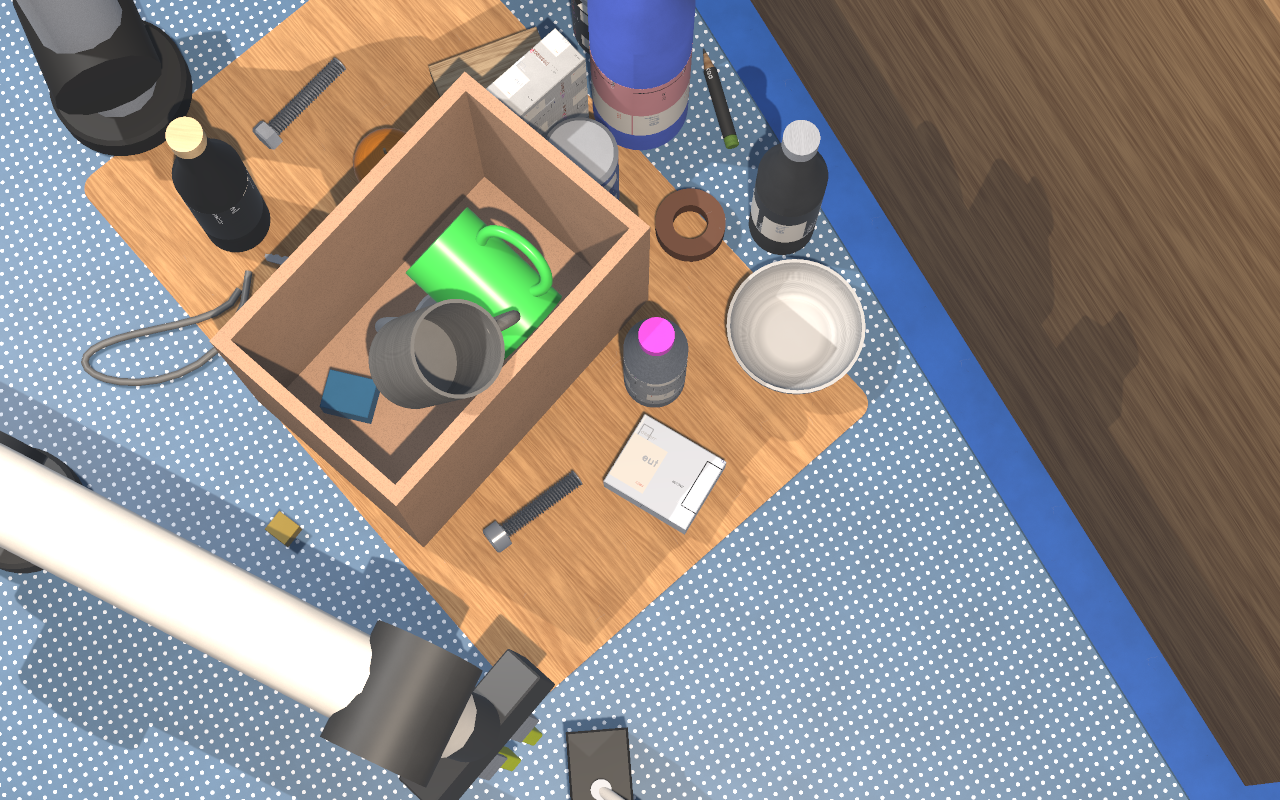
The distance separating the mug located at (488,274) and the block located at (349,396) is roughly 0.21 meters.
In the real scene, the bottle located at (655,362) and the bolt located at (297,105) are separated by 0.44 meters, point to point.
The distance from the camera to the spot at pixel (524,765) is 1.79 meters.
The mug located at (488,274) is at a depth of 1.70 meters.
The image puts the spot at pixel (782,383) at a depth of 1.85 meters.
